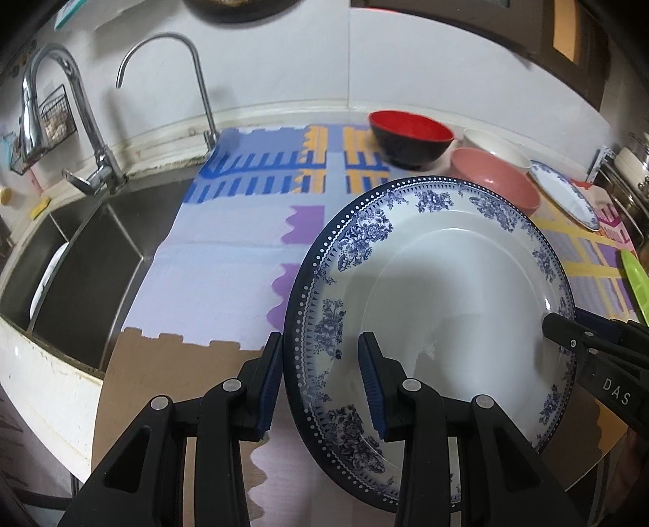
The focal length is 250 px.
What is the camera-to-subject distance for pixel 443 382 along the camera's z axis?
0.122 m

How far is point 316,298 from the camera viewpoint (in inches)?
4.88

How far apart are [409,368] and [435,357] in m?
0.019

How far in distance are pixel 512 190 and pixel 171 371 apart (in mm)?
429

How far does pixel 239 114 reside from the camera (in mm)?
374

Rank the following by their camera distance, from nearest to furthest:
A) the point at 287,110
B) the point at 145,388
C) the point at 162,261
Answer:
the point at 145,388
the point at 162,261
the point at 287,110

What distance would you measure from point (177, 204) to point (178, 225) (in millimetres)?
75

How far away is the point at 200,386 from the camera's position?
151mm

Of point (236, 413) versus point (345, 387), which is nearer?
point (236, 413)

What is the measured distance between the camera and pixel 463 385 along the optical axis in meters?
0.120

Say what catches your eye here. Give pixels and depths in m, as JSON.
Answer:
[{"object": "big plate", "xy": [438, 292], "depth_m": 0.142}]

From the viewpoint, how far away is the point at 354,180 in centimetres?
29.3

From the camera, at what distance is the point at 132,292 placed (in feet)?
0.698

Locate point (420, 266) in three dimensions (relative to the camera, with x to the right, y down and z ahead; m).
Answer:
(0.061, -0.006, 0.145)

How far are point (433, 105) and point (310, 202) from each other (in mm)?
333

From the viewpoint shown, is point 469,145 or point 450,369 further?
point 469,145

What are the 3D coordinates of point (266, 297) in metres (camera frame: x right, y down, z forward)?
(-0.044, 0.017, 0.195)

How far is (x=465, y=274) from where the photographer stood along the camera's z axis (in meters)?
0.146
